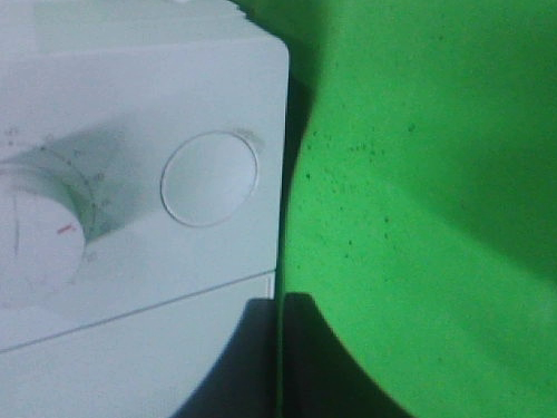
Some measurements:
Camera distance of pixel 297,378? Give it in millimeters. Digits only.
85
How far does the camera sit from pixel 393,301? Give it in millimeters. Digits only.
177
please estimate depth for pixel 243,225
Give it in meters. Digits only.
0.198
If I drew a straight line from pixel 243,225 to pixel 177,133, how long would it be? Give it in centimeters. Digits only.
4.6
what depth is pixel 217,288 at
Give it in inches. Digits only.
8.2
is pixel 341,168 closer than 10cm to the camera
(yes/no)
No.
